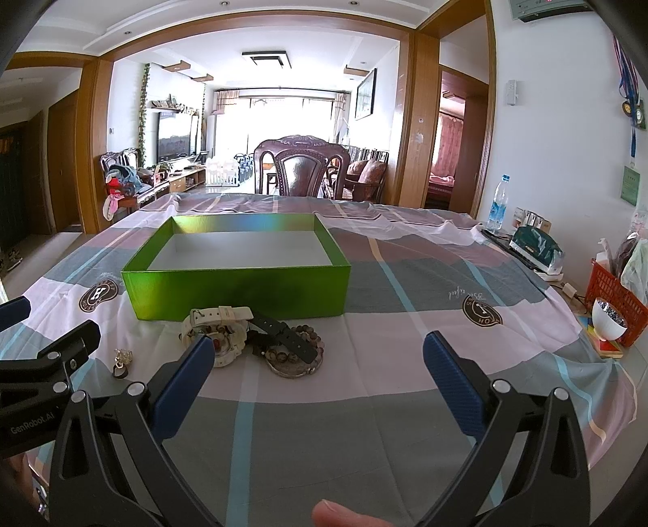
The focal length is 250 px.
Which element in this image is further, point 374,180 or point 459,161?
point 459,161

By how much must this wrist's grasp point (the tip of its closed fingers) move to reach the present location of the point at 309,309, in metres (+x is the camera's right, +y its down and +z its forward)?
(-0.014, 0.019, 0.171)

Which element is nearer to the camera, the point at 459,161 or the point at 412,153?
the point at 412,153

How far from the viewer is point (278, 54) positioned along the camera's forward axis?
2943mm

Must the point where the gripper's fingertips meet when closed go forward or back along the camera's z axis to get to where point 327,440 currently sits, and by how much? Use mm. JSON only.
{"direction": "forward", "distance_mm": 40}

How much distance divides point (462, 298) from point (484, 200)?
1.00m

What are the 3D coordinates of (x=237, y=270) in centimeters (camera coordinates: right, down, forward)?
(-8.7, 0.7, 25.4)

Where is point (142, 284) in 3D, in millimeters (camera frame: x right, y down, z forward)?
(-205, 24, 234)

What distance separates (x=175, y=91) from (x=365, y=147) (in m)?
3.70

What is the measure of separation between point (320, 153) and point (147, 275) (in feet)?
3.34

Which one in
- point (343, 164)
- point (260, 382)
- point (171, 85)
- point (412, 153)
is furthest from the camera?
point (171, 85)

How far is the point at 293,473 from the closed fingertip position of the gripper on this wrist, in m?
0.12

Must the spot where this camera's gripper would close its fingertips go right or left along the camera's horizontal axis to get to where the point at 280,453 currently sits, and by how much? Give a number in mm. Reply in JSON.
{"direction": "left", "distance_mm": 32}

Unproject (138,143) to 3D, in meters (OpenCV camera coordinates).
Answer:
(-2.832, -1.870, 2.785)

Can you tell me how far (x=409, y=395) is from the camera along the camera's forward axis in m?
0.21

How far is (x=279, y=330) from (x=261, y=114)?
5.97m

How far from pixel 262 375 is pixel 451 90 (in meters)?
3.75

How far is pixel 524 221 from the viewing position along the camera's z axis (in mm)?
668

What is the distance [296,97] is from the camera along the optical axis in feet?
15.64

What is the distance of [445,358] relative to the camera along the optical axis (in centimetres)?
8.3

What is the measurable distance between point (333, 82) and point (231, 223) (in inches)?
218.15

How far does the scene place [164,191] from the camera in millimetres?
3153

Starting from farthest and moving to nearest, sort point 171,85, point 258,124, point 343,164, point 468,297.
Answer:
point 258,124 → point 171,85 → point 343,164 → point 468,297

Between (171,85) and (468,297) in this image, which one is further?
(171,85)

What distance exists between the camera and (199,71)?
3257mm

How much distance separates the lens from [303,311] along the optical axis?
11.81 inches

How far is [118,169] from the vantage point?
2.16m
